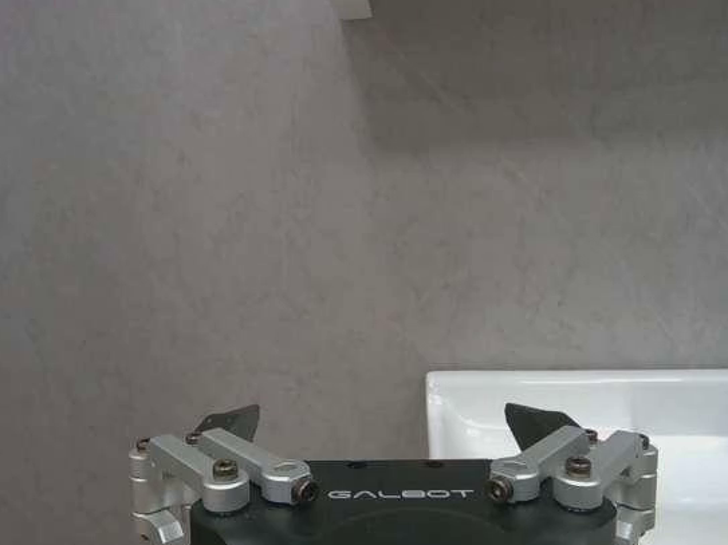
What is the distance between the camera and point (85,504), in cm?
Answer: 69.0 cm
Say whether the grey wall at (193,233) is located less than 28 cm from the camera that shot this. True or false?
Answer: false
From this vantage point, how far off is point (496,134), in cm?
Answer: 52.0 cm
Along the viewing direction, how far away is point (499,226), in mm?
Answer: 543 mm
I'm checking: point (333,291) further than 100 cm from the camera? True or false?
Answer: false
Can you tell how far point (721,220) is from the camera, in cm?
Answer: 52.3 cm
